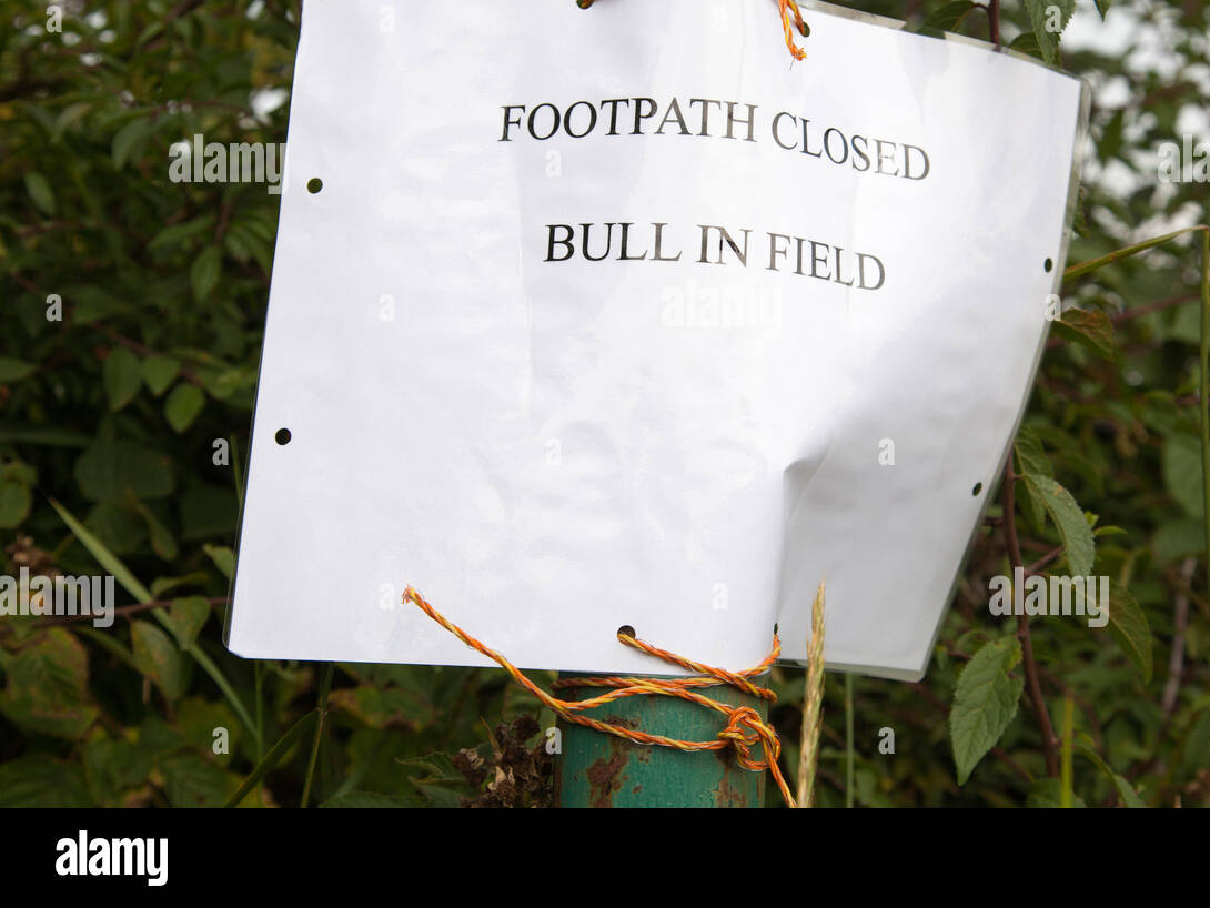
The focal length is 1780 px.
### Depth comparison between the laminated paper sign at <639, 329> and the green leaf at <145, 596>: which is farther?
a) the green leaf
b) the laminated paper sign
a

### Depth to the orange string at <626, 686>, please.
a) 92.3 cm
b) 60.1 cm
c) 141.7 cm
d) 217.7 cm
b

